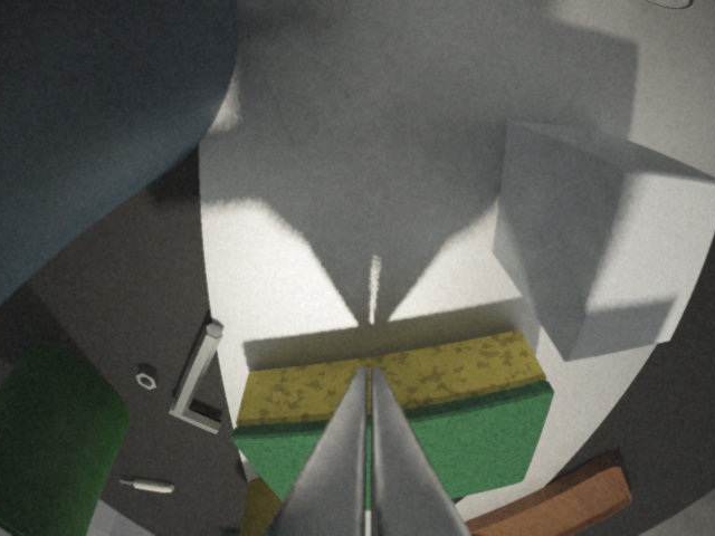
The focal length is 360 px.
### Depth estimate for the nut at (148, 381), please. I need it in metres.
Looks like 0.145 m.

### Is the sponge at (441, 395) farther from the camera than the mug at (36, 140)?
Yes.

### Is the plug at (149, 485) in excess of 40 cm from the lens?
No.

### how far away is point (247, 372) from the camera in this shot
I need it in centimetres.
It's 14.0 cm away.

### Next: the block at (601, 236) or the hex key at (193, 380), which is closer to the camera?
The block.

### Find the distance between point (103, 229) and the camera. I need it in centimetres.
Roughly 11.0 cm.

